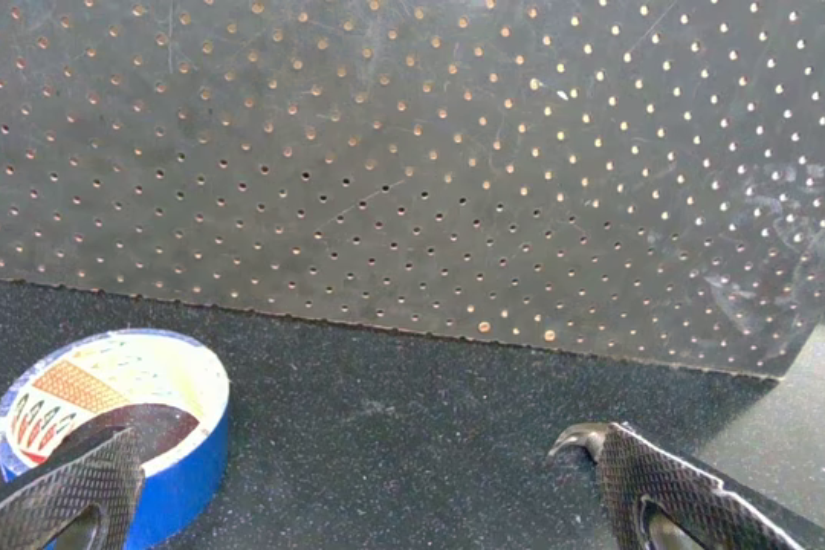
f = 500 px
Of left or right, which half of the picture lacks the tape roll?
Right
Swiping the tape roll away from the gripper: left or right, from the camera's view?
Left
